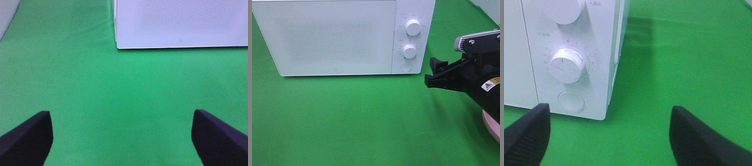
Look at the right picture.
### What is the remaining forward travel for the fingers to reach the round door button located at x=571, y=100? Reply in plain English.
Approximately 14.9 centimeters.

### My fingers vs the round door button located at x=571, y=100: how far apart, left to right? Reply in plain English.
Maybe 5.0 centimeters to the left.

